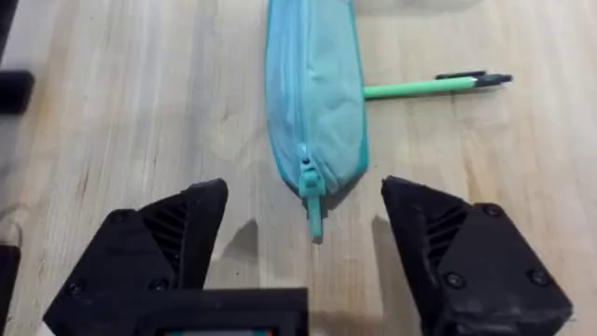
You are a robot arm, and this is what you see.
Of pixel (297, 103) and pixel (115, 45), pixel (115, 45) is lower.
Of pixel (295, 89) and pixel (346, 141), pixel (346, 141) is lower.
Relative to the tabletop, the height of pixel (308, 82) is 0.088 meters.
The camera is 0.288 meters above the tabletop.
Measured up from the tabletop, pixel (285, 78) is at 0.092 meters.
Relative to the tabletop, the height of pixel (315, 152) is 0.080 meters.
